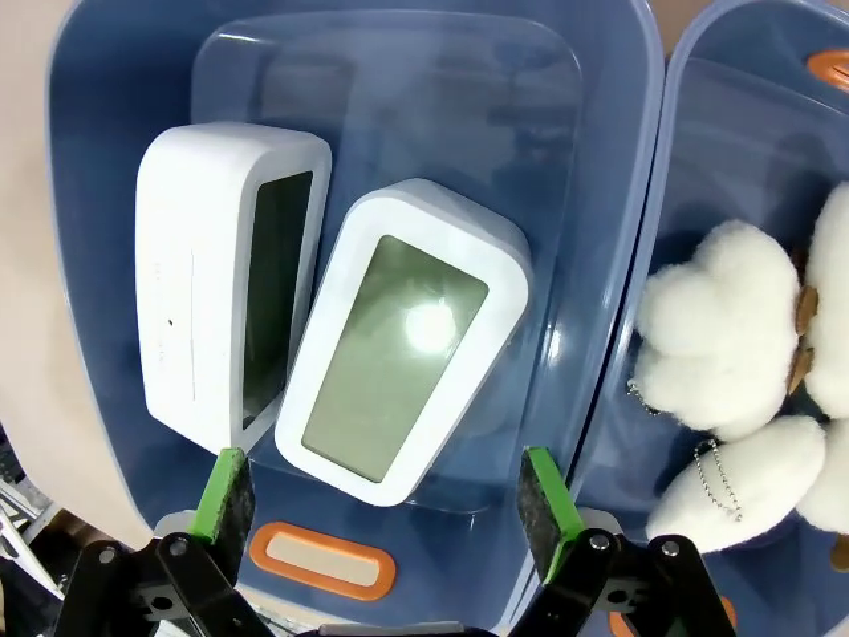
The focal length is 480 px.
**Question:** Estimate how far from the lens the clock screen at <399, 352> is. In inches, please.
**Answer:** I'd estimate 7 in.

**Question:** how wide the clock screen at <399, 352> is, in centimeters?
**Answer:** Close to 4 cm.

